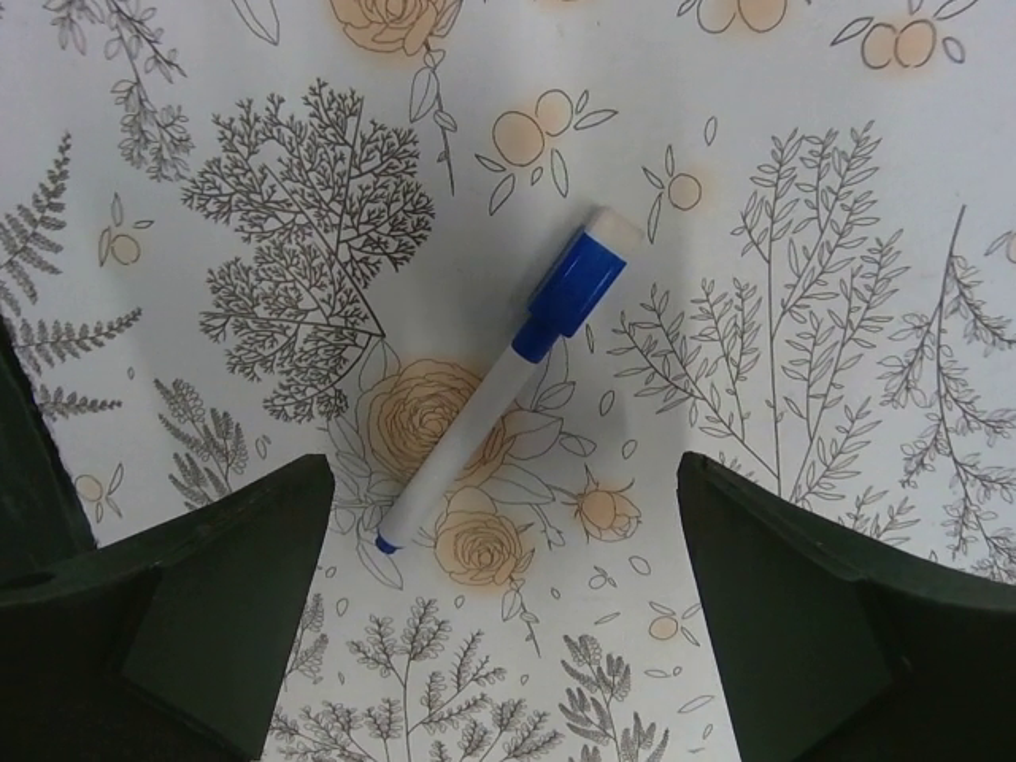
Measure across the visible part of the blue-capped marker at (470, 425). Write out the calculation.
Real size ≈ 11.0 cm
Edge pixels: (379, 548), (623, 220)
Size in the image = √((623 - 379)² + (548 - 220)²) = 409 px
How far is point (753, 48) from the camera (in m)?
0.139
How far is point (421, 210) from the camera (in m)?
0.152
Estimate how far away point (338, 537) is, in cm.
18.5
